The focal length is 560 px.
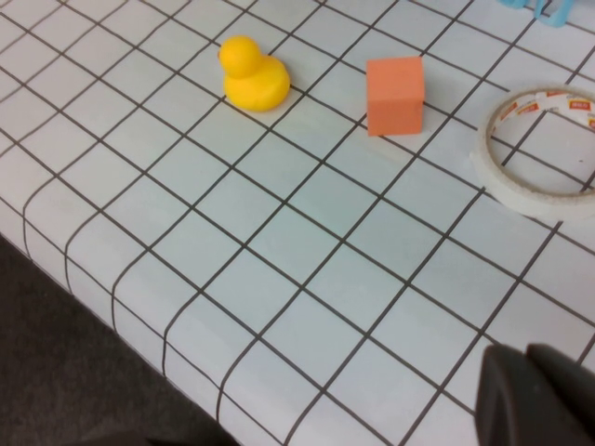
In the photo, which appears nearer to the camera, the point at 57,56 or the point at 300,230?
the point at 300,230

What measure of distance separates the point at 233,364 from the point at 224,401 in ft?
0.075

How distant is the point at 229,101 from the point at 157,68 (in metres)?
0.070

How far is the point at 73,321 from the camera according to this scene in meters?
1.242

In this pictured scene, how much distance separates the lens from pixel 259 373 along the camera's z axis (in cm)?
31.7

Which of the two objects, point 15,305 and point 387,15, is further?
point 15,305

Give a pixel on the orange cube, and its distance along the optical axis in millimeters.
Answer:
(395, 93), 355 millimeters

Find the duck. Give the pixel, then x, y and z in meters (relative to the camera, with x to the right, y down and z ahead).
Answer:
[253, 75], at (-0.026, -0.108, 0.395)

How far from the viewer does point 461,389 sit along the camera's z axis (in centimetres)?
30.0

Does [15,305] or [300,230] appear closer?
[300,230]

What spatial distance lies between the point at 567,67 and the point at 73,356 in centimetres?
110.8

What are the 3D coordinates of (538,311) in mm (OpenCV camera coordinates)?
(138, 46, 316)

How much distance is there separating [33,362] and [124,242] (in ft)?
3.240

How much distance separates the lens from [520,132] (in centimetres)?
37.4

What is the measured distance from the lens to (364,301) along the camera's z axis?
1.083ft

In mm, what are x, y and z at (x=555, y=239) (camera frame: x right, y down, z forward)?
(157, 6, 335)

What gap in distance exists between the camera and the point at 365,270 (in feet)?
1.114

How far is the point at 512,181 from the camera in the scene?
339mm

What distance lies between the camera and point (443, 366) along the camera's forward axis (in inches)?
12.09
